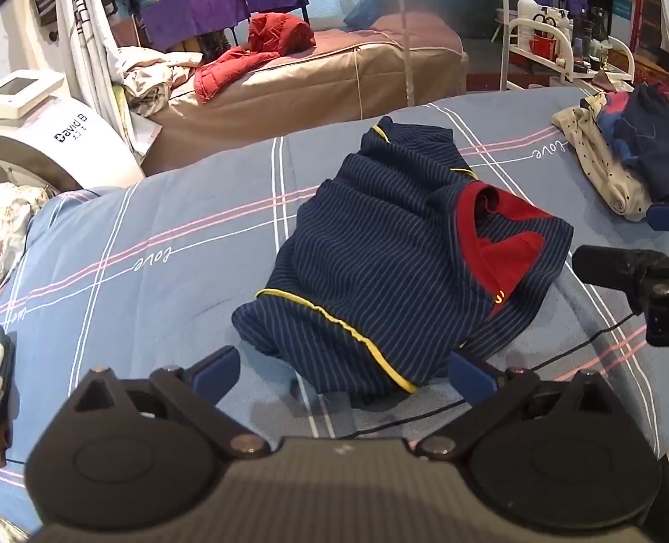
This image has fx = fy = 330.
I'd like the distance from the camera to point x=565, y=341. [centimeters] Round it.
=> 24 centimeters.
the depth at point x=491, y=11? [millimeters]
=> 2391 millimeters.
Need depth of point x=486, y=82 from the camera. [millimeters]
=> 1982 millimeters.
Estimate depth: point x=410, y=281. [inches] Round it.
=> 10 inches.
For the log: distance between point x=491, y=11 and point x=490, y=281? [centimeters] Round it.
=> 395 centimeters.
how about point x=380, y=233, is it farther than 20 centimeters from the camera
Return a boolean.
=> True
